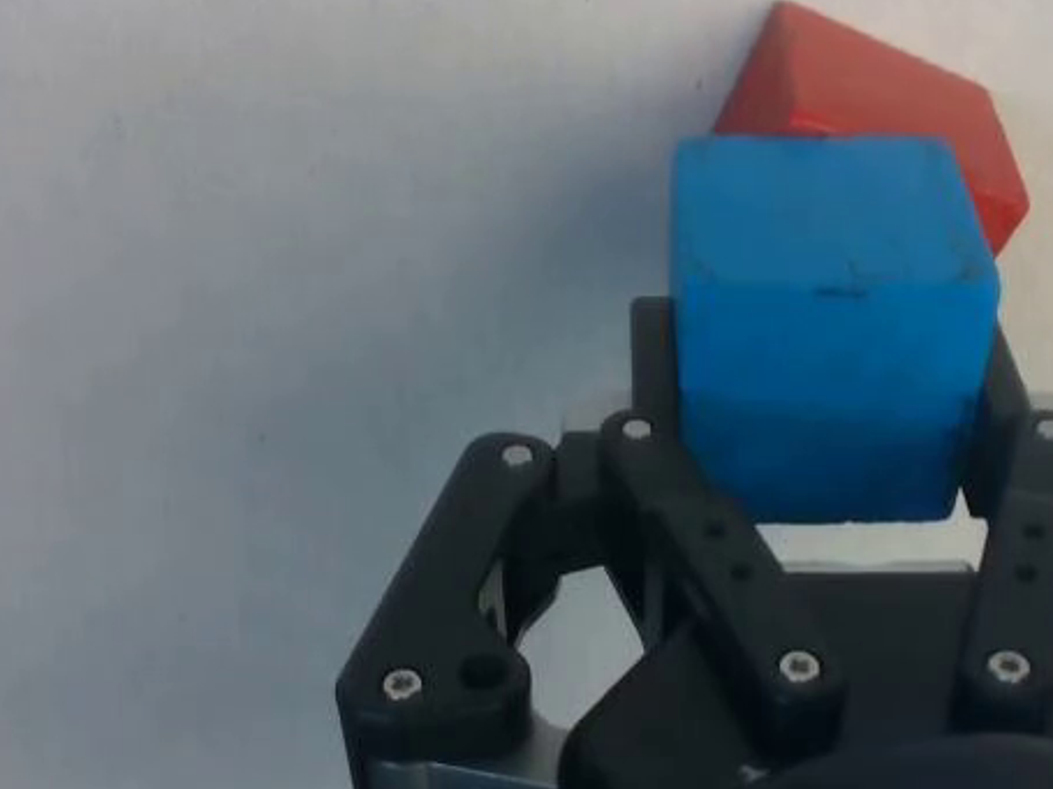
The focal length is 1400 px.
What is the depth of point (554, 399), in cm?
35.4
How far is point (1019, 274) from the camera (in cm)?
33.0
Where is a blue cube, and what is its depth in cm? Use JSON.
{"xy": [836, 301], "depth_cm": 18.9}
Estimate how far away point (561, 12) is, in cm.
28.8
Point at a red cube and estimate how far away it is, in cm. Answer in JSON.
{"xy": [894, 109], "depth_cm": 26.8}
